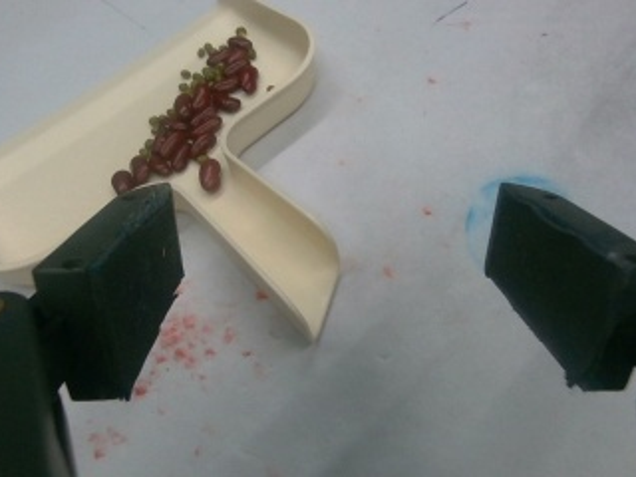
How much farther from the camera is the red beans at (193,124) than point (370,448)?
About 0.073 m
Distance from camera: which is greater, the cream dustpan at (80,167) or point (593,384)?
The cream dustpan at (80,167)
Checking: how far is point (428,197) from my camera right now?
About 0.167 m
Give me the depth of point (78,96).
About 0.228 m
How far is point (64,110) from me, looking through this camera?
About 0.223 m
Is the separation between point (299,430) and the camera under 0.09 m? Yes or no?
No
How far away from the viewer does point (158,44) sit?
About 0.243 m
How far are the cream dustpan at (80,167) and point (64,110) from each other?
About 0.045 m
